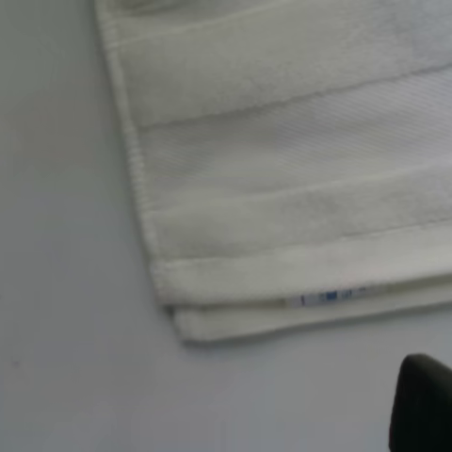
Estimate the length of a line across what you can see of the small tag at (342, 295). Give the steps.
Physical size ≈ 3.3 cm
Edges: (287, 303), (385, 290)
Size in the image = √((385 - 287)² + (303 - 290)²) = 99 px
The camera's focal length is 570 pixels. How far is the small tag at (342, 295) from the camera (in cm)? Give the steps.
Depth = focal length · physical size / size in the image = 570 · 3.3 / 99 = 19.0 cm
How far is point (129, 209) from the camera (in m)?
0.21
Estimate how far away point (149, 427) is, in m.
0.23
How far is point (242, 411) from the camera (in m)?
0.22
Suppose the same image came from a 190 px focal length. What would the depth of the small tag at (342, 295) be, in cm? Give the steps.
Depth = focal length · physical size / size in the image = 190 · 3.3 / 99 = 6.3 cm
